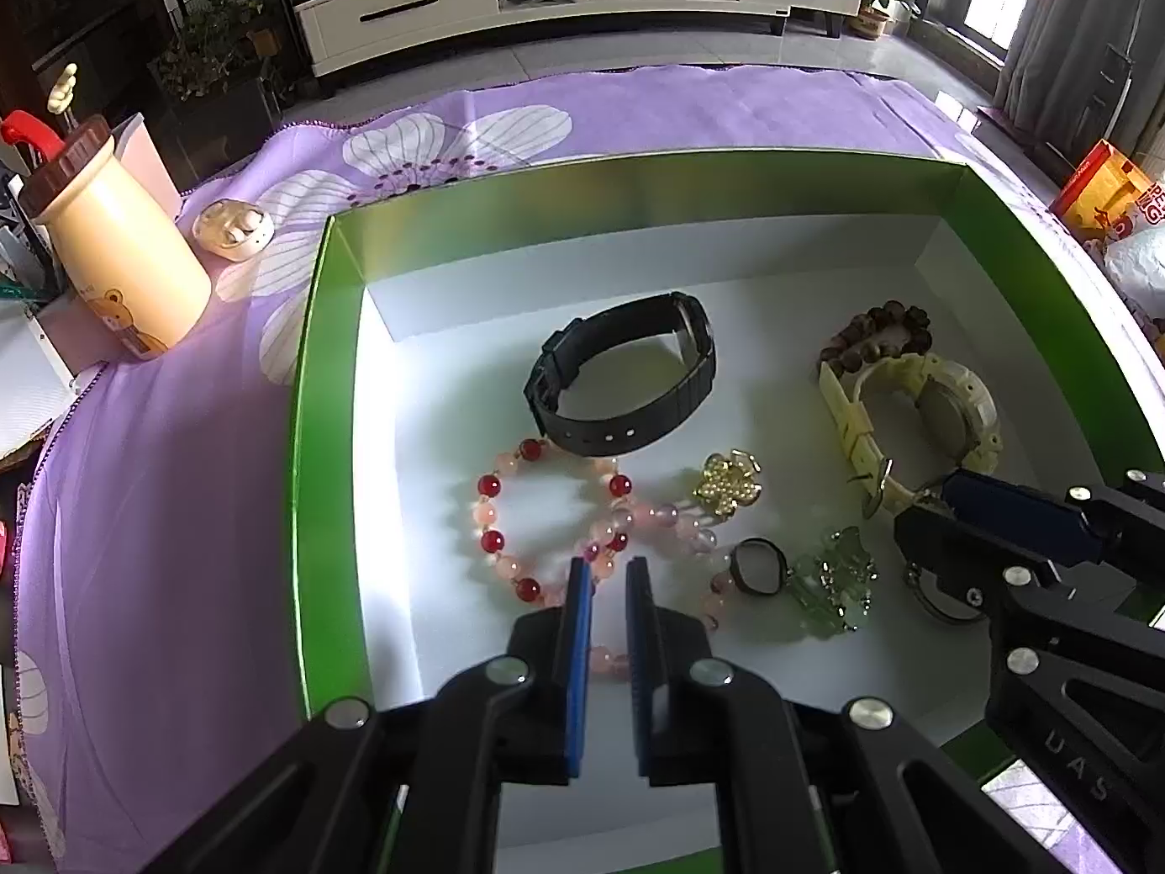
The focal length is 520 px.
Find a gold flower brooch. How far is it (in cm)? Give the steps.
Pixel: (730, 481)
Edge pixels: (699, 506), (755, 460)
Apparent size = sqrt((755 - 699)^2 + (506 - 460)^2) = 72 px
True size: about 2.5 cm
Distance from the camera = focal length * true size / apparent size = 520 * 2.5 / 72 = 18.1 cm
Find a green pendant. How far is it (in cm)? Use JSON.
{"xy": [837, 580], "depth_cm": 16.2}
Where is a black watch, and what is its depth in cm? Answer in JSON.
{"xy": [623, 383], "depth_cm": 20.2}
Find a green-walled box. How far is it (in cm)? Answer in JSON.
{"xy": [316, 446], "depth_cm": 11.9}
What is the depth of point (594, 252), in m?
0.196
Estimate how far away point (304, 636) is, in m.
0.089
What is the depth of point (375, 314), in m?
0.189
